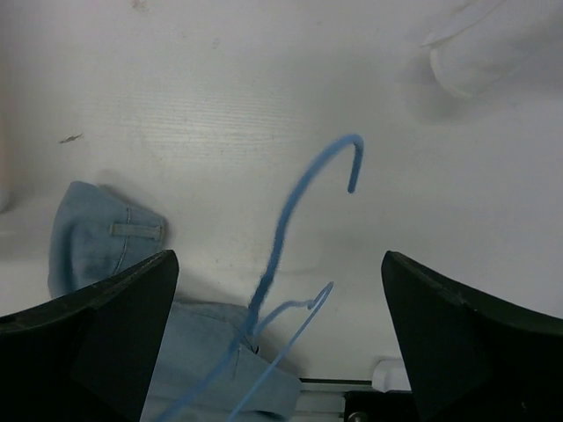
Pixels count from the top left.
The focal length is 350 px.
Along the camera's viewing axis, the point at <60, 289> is 34.5 cm out.
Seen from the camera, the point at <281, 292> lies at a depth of 42.9 cm.
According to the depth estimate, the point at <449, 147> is 41.0 cm from the camera.
